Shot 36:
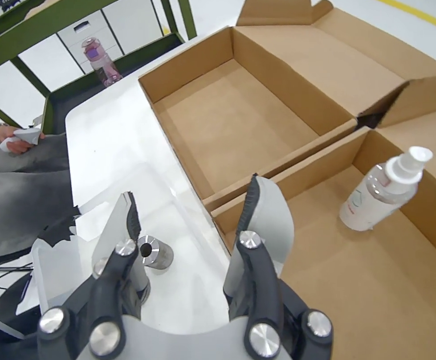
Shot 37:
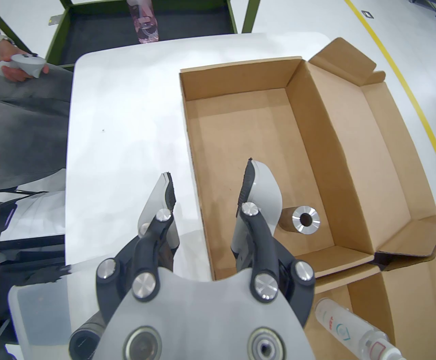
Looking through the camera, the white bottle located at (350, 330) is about 16.5 cm away.
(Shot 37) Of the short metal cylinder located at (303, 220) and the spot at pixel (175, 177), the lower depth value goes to the short metal cylinder located at (303, 220).
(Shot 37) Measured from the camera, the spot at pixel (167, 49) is 34.3 cm away.
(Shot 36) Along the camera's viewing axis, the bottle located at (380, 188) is 19.0 cm out.
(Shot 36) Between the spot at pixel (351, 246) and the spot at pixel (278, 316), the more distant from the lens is the spot at pixel (351, 246).
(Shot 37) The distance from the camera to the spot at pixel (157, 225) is 8.3 cm.
